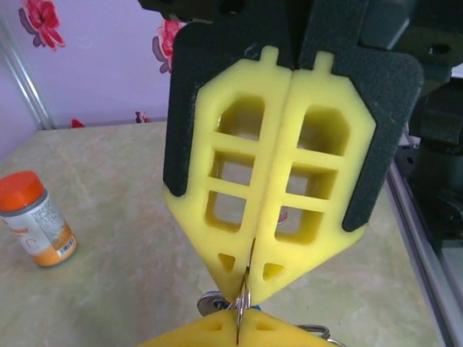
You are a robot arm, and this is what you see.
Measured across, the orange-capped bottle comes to 5.1 cm.
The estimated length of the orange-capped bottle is 11.4 cm.
